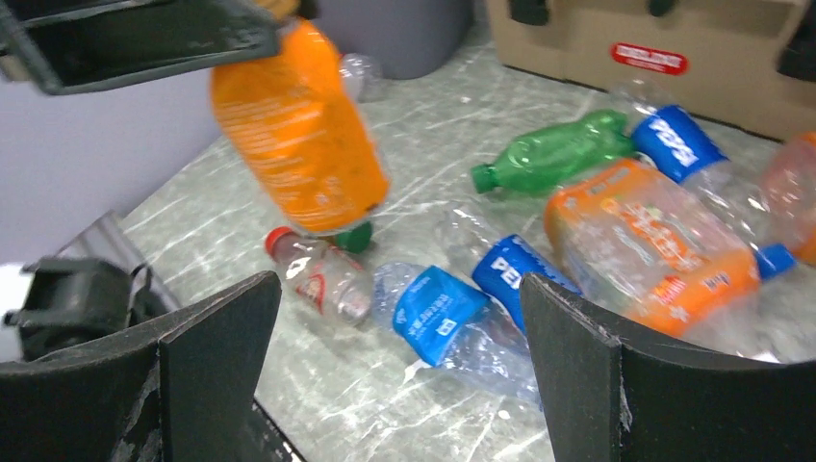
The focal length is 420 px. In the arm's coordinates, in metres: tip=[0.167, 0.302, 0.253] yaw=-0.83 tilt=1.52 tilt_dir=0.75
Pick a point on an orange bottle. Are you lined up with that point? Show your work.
Orange bottle: pixel (284, 110)
Going straight down, the gripper lands at: (493, 425)
Offset right in the image ≈ -0.038 m
Offset up in the image ≈ 0.065 m
Image right, in the arm's axes = (cos(yaw), sin(yaw)) = (cos(-0.83), sin(-0.83)) = (0.675, -0.738)
Image up, in the arm's axes = (-sin(yaw), cos(yaw)) = (0.738, 0.675)
Move = offset right × image right + offset up × image up = -0.038 × (0.675, -0.738) + 0.065 × (0.738, 0.675) = (0.022, 0.072) m
Goal = tip + move = (0.167, 0.302) + (0.022, 0.072) = (0.189, 0.374) m
Length of the move = √(0.022² + 0.072²) = 0.075 m
Lined up (within 0.02 m)? 0.075 ≥ 0.02, so no
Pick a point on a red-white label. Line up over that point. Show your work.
Red-white label: pixel (661, 62)
Going straight down, the gripper lands at: (493, 425)
Offset right in the image ≈ 0.215 m
Offset up in the image ≈ 0.315 m
Image right, in the arm's axes = (cos(yaw), sin(yaw)) = (cos(-0.83), sin(-0.83)) = (0.675, -0.738)
Image up, in the arm's axes = (-sin(yaw), cos(yaw)) = (0.738, 0.675)
Move = offset right × image right + offset up × image up = 0.215 × (0.675, -0.738) + 0.315 × (0.738, 0.675) = (0.378, 0.054) m
Goal = tip + move = (0.167, 0.302) + (0.378, 0.054) = (0.545, 0.356) m
Length of the move = √(0.378² + 0.054²) = 0.382 m
Lined up to begin with (within 0.02 m)? 0.382 ≥ 0.02, so no
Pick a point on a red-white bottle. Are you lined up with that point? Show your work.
Red-white bottle: pixel (327, 278)
Going straight down, the gripper lands at: (493, 425)
Offset right in the image ≈ -0.129 m
Offset up in the image ≈ 0.118 m
Image right, in the arm's axes = (cos(yaw), sin(yaw)) = (cos(-0.83), sin(-0.83)) = (0.675, -0.738)
Image up, in the arm's axes = (-sin(yaw), cos(yaw)) = (0.738, 0.675)
Move = offset right × image right + offset up × image up = -0.129 × (0.675, -0.738) + 0.118 × (0.738, 0.675) = (0.000, 0.175) m
Goal = tip + move = (0.167, 0.302) + (0.000, 0.175) = (0.167, 0.477) m
Length of the move = √(0.000² + 0.175²) = 0.175 m
Lined up (within 0.02 m)? 0.175 ≥ 0.02, so no
